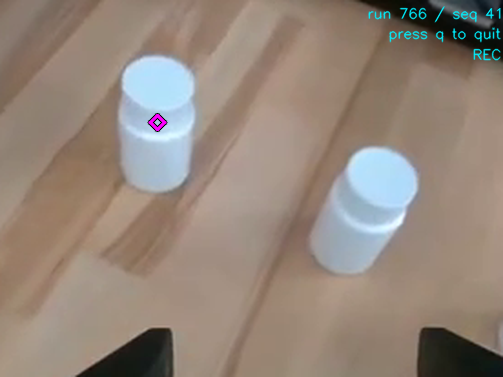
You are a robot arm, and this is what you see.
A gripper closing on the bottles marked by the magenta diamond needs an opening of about 0.038 m.
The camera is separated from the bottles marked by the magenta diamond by 0.292 m.
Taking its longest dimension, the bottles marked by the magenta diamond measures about 0.077 m.
